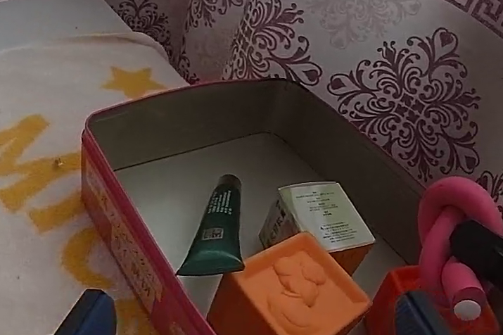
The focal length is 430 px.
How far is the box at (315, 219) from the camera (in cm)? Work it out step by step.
True size: about 6.3 cm
Edges: (272, 205), (373, 238)
Apparent size = sqrt((373 - 272)^2 + (238 - 205)^2) = 106 px
Depth = focal length * true size / apparent size = 430 * 6.3 / 106 = 25.6 cm
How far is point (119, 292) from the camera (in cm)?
22.9
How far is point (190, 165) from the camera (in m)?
0.315
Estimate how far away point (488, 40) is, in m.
0.271
